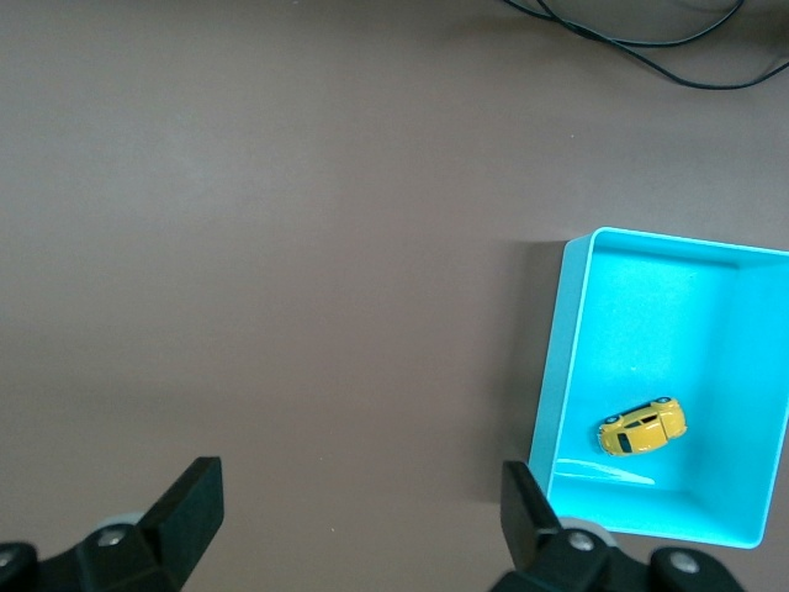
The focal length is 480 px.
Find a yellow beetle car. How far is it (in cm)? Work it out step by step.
Position in the image: (641, 426)
Opposite edges: (602, 445), (684, 414)
Size in the image = sqrt((684 - 602)^2 + (445 - 414)^2) = 88 px
Real size: about 10.4 cm
Distance = focal length * real size / size in the image = 480 * 10.4 / 88 = 56.7 cm
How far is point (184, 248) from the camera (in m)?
0.583
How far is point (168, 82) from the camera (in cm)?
56.8
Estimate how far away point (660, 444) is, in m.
0.570
